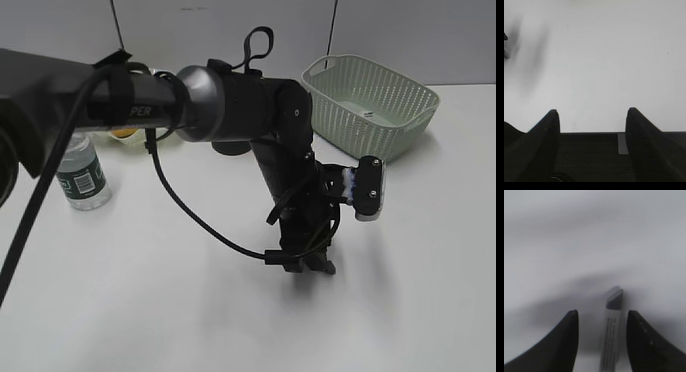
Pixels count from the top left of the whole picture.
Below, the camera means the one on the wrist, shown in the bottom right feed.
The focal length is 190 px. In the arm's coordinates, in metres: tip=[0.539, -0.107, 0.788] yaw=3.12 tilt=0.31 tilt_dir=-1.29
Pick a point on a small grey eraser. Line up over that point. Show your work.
Small grey eraser: at (612, 334)
Going straight down, the gripper lands at: (601, 322)
Offset right in the picture ≈ 0.008 m
Offset up in the picture ≈ -0.007 m
Picture right, in the arm's axes = (cos(yaw), sin(yaw)) = (cos(3.12), sin(3.12)) = (-1.000, 0.022)
Picture up, in the arm's axes = (-sin(yaw), cos(yaw)) = (-0.022, -1.000)
Move = offset right * picture right + offset up * picture up = 0.008 * (-1.000, 0.022) + (-0.007) * (-0.022, -1.000) = (-0.008, 0.007) m
Goal = tip + move = (0.539, -0.107) + (-0.008, 0.007) = (0.531, -0.100) m
Length of the move = sqrt((-0.008)^2 + 0.007^2) = 0.011 m
Lined up before the move (within 0.02 m)? 0.011 < 0.02, so yes
